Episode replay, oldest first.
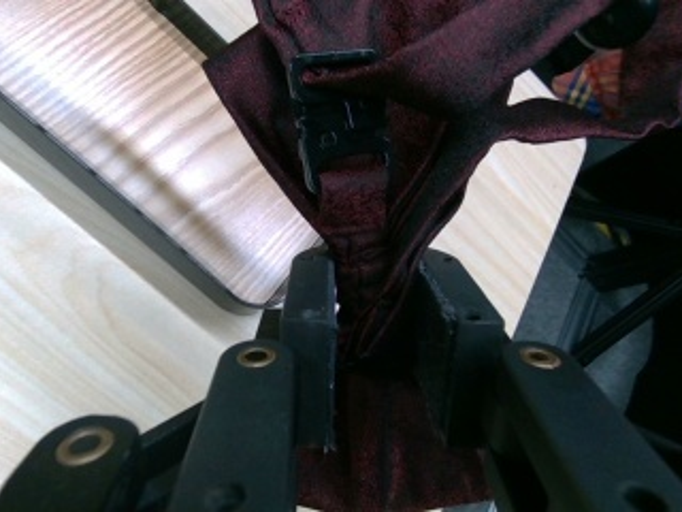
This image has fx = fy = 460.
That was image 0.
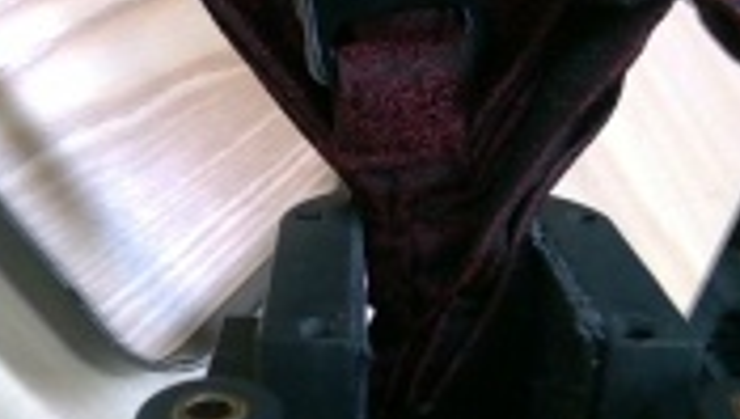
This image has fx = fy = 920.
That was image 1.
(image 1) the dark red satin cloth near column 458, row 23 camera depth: 96 mm.
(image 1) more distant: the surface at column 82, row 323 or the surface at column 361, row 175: The surface at column 82, row 323.
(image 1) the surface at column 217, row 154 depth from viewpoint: 243 mm.
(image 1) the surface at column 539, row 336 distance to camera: 92 mm.
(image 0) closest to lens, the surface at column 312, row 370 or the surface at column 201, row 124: The surface at column 312, row 370.
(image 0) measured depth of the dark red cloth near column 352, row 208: 95 mm.
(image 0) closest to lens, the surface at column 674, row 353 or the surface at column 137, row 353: The surface at column 137, row 353.
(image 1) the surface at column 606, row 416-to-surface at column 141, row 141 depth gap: 154 mm.
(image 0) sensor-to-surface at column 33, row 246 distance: 197 mm.
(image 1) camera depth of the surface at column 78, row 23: 227 mm.
